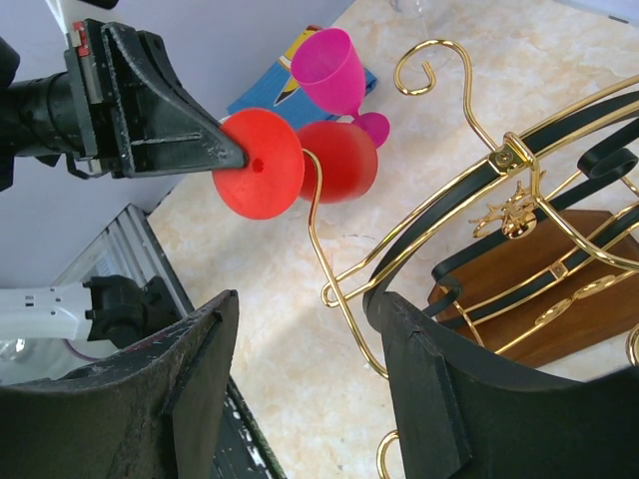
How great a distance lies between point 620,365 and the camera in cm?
37.1

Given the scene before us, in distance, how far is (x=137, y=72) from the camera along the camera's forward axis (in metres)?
0.253

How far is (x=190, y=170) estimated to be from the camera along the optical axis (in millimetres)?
275

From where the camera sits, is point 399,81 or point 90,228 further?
point 90,228

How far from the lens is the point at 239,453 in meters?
0.506

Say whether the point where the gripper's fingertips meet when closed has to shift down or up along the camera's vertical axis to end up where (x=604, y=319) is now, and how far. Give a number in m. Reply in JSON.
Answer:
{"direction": "down", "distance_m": 0.056}

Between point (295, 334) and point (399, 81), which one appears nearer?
point (295, 334)

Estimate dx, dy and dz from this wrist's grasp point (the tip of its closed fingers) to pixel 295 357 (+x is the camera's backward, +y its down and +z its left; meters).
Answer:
(-0.375, 0.134, 0.029)

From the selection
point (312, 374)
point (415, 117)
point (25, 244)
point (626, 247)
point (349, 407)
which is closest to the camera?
point (626, 247)

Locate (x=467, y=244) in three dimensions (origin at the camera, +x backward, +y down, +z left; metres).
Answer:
(-0.477, 0.003, -0.181)

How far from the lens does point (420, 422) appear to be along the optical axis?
95 millimetres

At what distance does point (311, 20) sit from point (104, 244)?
0.616 metres

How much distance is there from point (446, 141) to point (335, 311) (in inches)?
11.01

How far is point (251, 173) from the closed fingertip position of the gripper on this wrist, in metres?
0.144

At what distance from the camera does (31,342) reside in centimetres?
78.4

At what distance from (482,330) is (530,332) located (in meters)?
0.046

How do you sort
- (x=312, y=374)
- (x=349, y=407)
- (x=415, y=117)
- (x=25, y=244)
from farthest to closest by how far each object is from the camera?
(x=25, y=244), (x=415, y=117), (x=312, y=374), (x=349, y=407)

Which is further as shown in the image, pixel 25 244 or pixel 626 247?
pixel 25 244

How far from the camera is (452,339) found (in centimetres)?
9.5

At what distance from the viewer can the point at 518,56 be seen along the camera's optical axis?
537 mm

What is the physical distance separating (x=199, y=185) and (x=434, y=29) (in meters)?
0.486

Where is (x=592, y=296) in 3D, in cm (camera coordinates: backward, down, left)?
(-39.2, 5.5, -27.7)

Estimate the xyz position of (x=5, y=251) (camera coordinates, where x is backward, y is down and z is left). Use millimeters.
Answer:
(-721, 17, 586)

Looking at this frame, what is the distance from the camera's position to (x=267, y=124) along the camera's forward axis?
25.5 cm

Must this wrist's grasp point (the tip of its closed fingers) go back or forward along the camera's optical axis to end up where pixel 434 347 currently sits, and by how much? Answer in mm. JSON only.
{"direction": "back", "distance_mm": 59}

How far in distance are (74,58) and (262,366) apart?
42.0 centimetres
